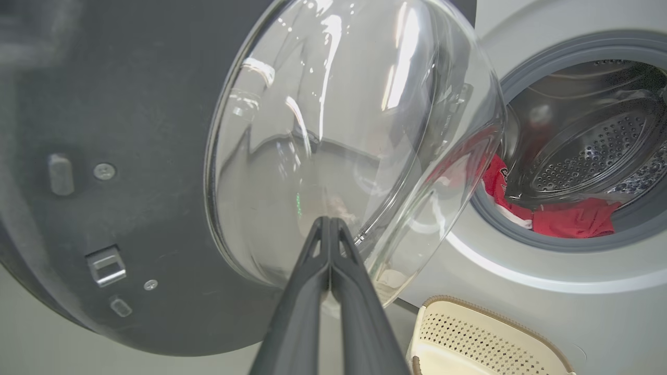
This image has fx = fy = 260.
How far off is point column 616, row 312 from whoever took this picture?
Estimated at 391 mm.
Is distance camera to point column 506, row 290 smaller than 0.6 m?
Yes
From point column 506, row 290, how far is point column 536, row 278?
Around 53 mm.
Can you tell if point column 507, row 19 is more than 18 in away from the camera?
No
